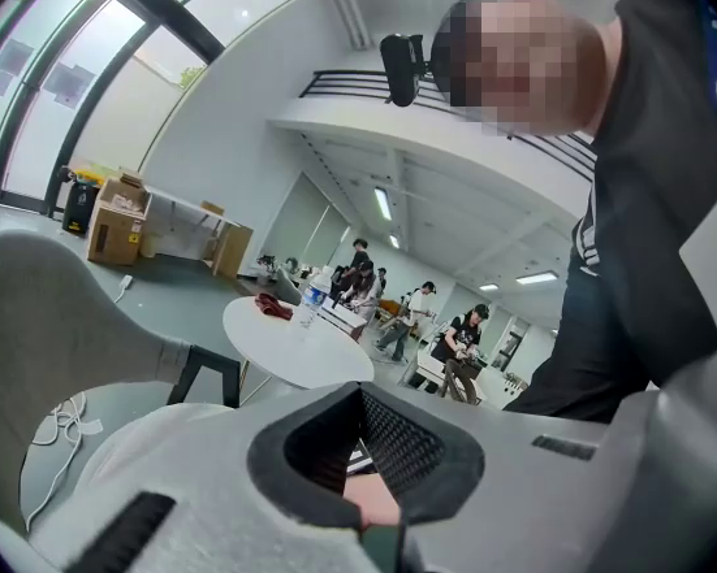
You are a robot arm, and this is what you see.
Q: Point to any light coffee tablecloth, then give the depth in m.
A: I don't see the light coffee tablecloth anywhere in the frame.
